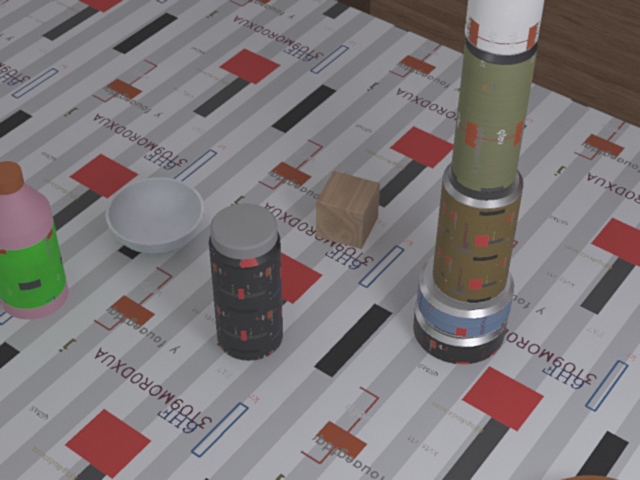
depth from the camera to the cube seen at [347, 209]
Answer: About 112.1 cm.
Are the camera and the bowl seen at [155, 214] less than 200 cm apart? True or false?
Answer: True.
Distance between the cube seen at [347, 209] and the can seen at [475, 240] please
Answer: About 20.3 cm.
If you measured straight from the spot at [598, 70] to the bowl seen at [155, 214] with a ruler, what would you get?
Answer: About 148.1 cm.
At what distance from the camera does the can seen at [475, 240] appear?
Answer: About 94.7 cm.
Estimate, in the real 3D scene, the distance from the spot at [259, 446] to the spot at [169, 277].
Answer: About 21.9 cm.
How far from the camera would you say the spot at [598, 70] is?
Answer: About 241.3 cm.
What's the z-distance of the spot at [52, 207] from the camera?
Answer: About 119.2 cm.
